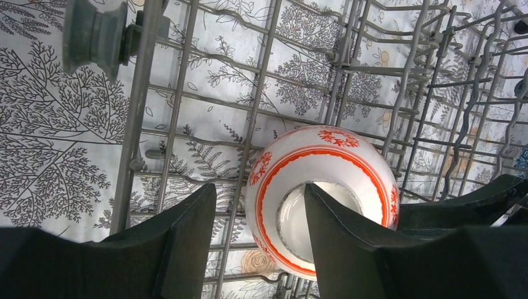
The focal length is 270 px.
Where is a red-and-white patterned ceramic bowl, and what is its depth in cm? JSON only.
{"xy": [319, 155], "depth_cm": 16.5}
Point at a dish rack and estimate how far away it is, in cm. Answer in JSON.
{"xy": [428, 55], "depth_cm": 28.7}
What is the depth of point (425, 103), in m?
0.300
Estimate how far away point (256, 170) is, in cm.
19.1
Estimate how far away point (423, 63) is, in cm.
28.6
